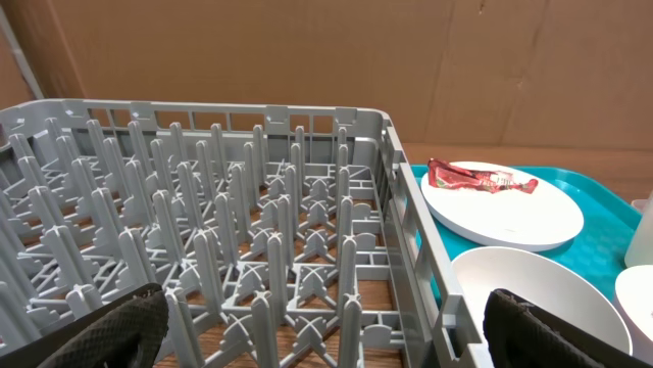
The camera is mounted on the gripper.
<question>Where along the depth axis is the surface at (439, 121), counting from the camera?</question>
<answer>The depth is 59.7 cm.</answer>
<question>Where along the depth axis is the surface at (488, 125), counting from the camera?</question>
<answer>The depth is 59.9 cm.</answer>
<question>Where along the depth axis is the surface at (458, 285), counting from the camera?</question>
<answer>The depth is 18.7 cm.</answer>
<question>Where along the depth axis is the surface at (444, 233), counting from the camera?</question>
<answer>The depth is 38.0 cm.</answer>
